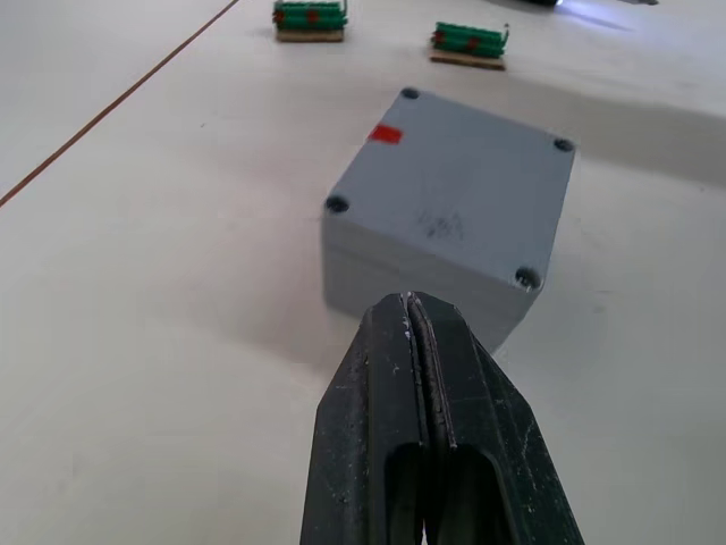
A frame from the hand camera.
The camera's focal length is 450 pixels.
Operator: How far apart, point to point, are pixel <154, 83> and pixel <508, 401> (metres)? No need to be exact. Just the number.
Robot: 0.27
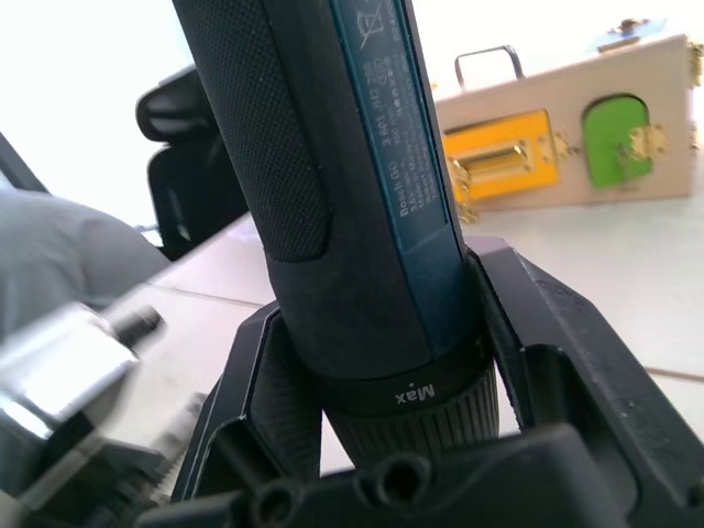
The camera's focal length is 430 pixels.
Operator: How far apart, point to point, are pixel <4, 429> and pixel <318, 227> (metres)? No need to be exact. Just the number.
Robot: 0.13
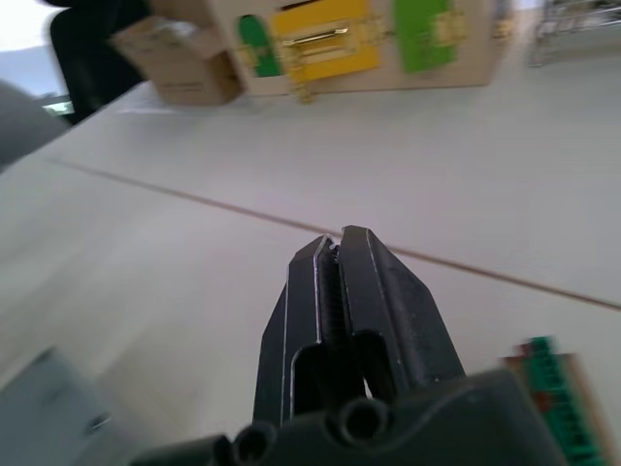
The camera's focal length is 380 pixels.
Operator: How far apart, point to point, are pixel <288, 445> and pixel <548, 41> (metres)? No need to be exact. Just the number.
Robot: 0.40
